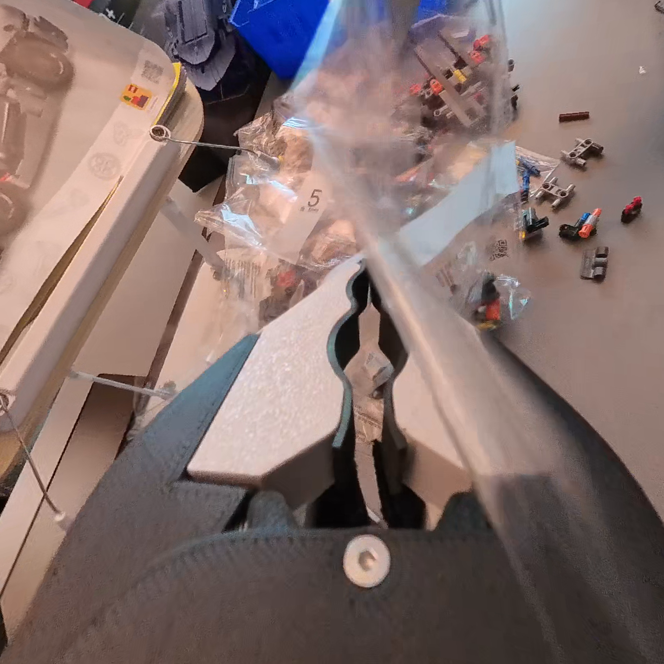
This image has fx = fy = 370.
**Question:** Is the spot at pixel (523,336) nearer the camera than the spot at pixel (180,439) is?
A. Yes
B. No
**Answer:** B

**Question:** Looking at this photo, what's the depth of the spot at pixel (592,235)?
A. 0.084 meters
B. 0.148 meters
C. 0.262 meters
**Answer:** C

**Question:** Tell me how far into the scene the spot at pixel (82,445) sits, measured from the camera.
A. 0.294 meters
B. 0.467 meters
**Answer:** B

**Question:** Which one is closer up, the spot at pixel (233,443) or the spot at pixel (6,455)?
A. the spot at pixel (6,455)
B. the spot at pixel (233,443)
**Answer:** B

